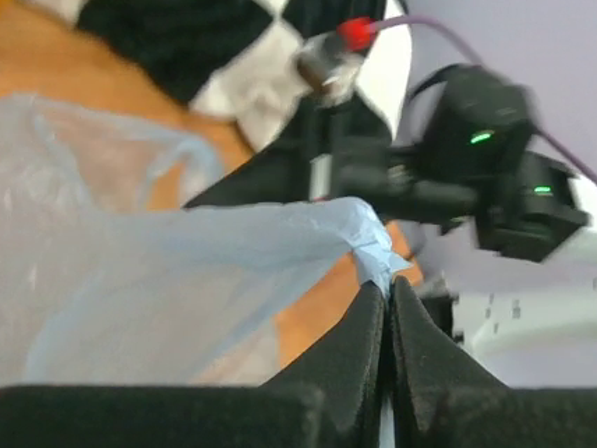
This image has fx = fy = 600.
Between pixel <102, 16> and pixel <382, 123>, the one more in the foreground is pixel <102, 16>.
From pixel <519, 247> to pixel <4, 20> it is 491 mm.
Subtracting the depth of pixel <262, 21> from that of pixel <592, 127> gives 160 mm.
In camera coordinates, pixel <519, 247> has a depth of 432 mm.
The straight-line distance between pixel <504, 341> and pixel <262, 21> is 416 mm.
The distance from the camera to pixel <504, 341> is 599 mm.
